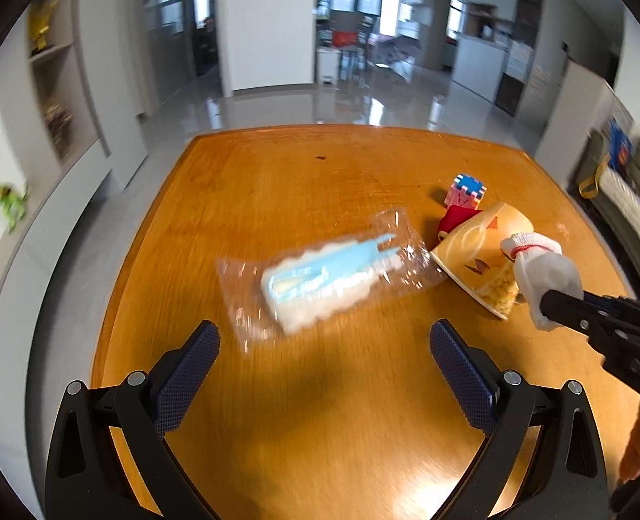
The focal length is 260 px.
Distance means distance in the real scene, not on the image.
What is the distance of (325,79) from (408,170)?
231.3cm

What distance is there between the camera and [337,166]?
0.321 metres

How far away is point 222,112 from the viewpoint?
1.603 meters

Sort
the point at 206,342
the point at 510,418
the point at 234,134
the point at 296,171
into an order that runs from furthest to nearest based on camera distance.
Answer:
the point at 234,134, the point at 296,171, the point at 206,342, the point at 510,418

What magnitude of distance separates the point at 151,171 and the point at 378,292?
1.380 m

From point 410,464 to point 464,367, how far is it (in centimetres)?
10.9

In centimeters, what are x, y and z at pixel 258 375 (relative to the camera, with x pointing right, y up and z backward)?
(-4.2, -7.9, -16.0)

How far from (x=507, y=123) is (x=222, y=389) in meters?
3.391

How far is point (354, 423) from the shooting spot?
5.57 inches

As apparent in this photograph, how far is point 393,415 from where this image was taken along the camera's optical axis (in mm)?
144

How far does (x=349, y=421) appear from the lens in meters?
0.143

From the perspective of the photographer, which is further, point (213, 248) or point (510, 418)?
point (213, 248)

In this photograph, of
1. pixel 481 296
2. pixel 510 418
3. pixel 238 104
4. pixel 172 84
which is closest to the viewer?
pixel 510 418

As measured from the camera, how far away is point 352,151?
1.139ft

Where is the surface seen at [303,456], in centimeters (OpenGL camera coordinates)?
(-1.1, -12.2, -12.7)

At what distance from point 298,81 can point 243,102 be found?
0.555 metres

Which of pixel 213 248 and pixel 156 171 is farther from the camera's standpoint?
pixel 156 171

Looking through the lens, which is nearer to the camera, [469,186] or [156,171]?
[469,186]

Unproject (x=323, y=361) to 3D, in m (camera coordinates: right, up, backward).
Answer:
(0.002, -0.070, -0.169)

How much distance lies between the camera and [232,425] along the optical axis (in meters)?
0.137

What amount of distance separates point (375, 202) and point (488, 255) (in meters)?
0.137

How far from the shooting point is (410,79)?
2.811m

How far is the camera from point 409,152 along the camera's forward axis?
0.358 meters
